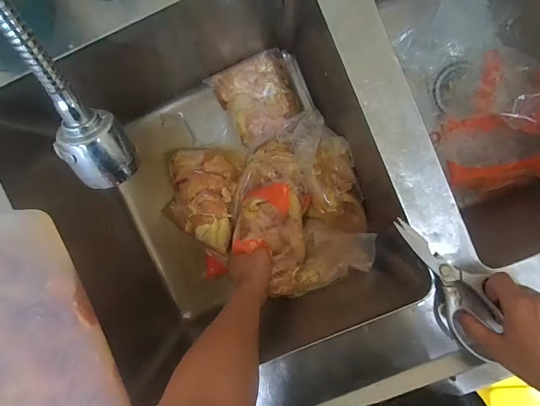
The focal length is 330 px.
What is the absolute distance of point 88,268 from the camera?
0.569 metres

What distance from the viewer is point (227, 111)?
0.675m

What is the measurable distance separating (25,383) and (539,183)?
0.863 meters

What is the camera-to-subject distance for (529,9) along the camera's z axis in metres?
0.660

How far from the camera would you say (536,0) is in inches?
25.70

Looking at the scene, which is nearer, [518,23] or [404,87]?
[404,87]

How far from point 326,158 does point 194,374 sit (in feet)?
1.378

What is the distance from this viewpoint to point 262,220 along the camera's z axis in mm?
591

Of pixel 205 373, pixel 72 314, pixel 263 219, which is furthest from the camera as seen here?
pixel 263 219

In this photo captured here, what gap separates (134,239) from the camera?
2.267 ft

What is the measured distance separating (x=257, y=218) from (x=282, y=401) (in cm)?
28.5

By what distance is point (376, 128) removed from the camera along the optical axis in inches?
15.85

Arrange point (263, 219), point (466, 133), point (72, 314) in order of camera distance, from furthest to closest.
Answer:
point (466, 133)
point (263, 219)
point (72, 314)

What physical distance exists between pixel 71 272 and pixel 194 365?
0.207m

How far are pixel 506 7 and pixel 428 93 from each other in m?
0.213

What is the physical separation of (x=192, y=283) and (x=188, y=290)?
19 mm

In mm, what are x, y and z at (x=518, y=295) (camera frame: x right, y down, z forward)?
(261, 97, 348)

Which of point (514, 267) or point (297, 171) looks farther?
point (297, 171)

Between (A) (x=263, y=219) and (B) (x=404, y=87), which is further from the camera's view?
(A) (x=263, y=219)

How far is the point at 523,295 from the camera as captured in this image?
34.6cm

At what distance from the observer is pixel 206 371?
32.1 centimetres

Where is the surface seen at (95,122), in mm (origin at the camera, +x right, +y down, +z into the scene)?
(-129, -60, 245)

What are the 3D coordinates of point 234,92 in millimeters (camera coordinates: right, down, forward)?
(-70, -217, 653)
